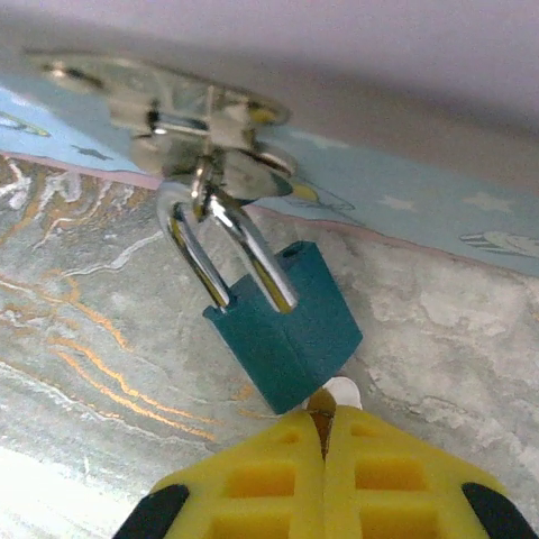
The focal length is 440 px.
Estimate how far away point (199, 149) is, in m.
0.060
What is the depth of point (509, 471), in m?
0.100
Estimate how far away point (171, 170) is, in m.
0.067
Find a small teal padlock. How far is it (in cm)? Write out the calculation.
Position in the image: (284, 319)
Opposite edges: (203, 314), (303, 241)
Span in pixels = sqrt((303 - 203)^2 + (314 - 241)^2) = 124 px
Physical span ≈ 2.4 cm
Distance = focal length * physical span / span in pixels = 440 * 2.4 / 124 = 8.5 cm
